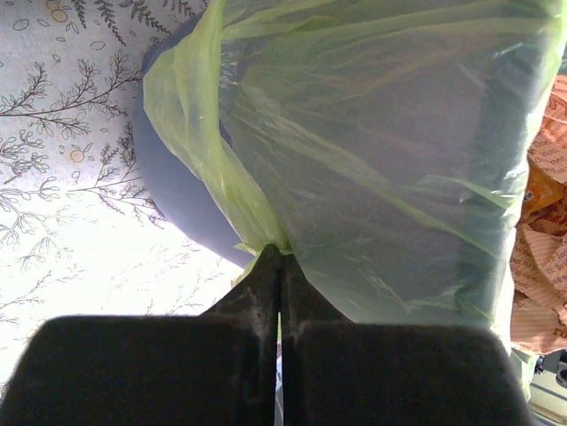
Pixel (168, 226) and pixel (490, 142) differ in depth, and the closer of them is pixel (490, 142).
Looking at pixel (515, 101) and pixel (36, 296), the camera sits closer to pixel (515, 101).
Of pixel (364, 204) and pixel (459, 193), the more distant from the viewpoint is pixel (364, 204).
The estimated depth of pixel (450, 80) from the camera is 0.089 m.
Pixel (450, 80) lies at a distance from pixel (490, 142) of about 0.019 m.
